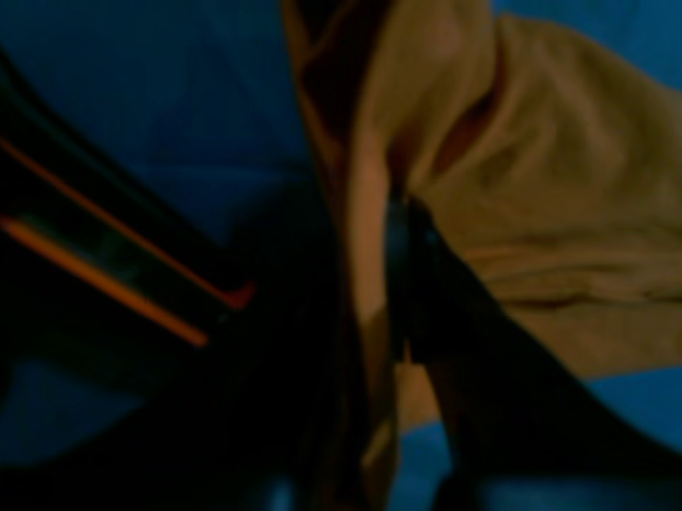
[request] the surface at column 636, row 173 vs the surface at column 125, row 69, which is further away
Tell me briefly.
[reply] The surface at column 636, row 173 is further away.
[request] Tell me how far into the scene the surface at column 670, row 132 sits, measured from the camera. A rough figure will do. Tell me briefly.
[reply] 15 cm or so.
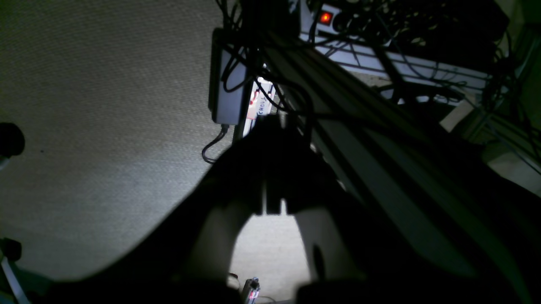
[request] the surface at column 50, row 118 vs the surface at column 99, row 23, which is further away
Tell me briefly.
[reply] The surface at column 50, row 118 is further away.
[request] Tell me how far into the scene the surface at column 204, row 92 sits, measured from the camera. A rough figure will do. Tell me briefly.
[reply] 68 cm or so.
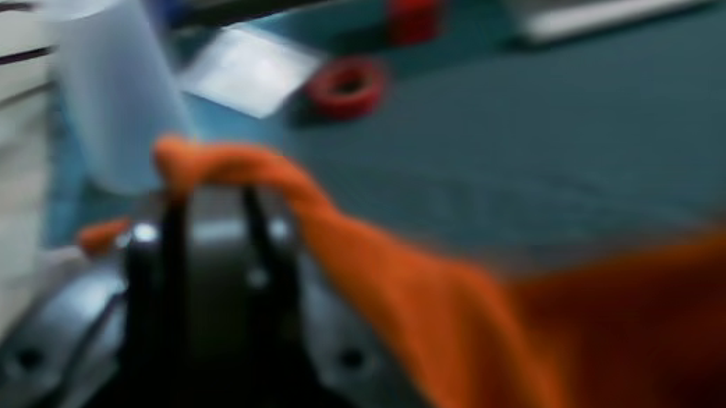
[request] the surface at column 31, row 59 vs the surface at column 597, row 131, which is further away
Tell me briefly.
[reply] The surface at column 31, row 59 is further away.
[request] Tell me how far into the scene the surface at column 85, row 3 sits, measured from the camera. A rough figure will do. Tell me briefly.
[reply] 43 cm or so.
